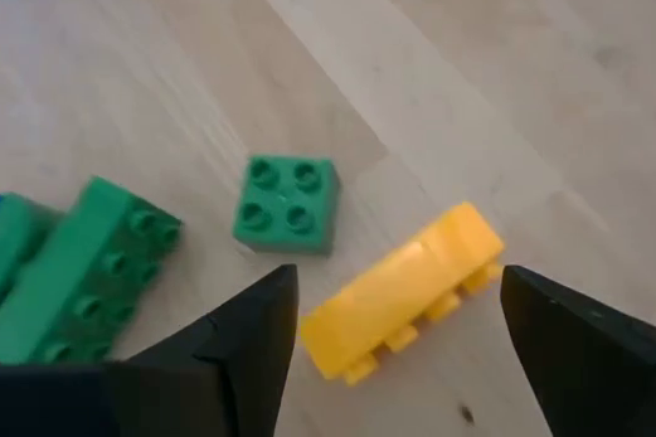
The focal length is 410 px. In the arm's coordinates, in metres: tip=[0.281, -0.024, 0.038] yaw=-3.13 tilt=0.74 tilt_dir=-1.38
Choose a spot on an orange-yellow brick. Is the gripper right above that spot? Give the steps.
Orange-yellow brick: pixel (398, 304)
Spot straight below the gripper: (405, 291)
Gap right in the picture: about -0.002 m
Gap up in the picture: about -0.004 m
Picture right, in the arm's axes = (cos(yaw), sin(yaw)) = (cos(-3.13), sin(-3.13)) = (-1.000, -0.012)
Picture up, in the arm's axes = (-sin(yaw), cos(yaw)) = (0.012, -1.000)
Move = gap right * picture right + gap up * picture up = -0.002 * (-1.000, -0.012) + (-0.004) * (0.012, -1.000) = (0.002, 0.004) m
Goal = tip + move = (0.281, -0.024) + (0.002, 0.004) = (0.283, -0.020) m
Length of the move = sqrt(0.002^2 + 0.004^2) = 0.004 m
Lined up (within 0.02 m)? 0.004 < 0.02, so yes
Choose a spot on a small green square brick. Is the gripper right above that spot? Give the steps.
Small green square brick: pixel (285, 204)
Spot straight below the gripper: (405, 291)
Gap right in the picture: about -0.041 m
Gap up in the picture: about 0.030 m
Picture right, in the arm's axes = (cos(yaw), sin(yaw)) = (cos(-3.13), sin(-3.13)) = (-1.000, -0.012)
Picture up, in the arm's axes = (-sin(yaw), cos(yaw)) = (0.012, -1.000)
Move = gap right * picture right + gap up * picture up = -0.041 * (-1.000, -0.012) + 0.030 * (0.012, -1.000) = (0.041, -0.030) m
Goal = tip + move = (0.281, -0.024) + (0.041, -0.030) = (0.322, -0.054) m
Length of the move = sqrt(0.041^2 + (-0.030)^2) = 0.051 m
Lined up (within 0.02 m)? 0.051 >= 0.02, so no
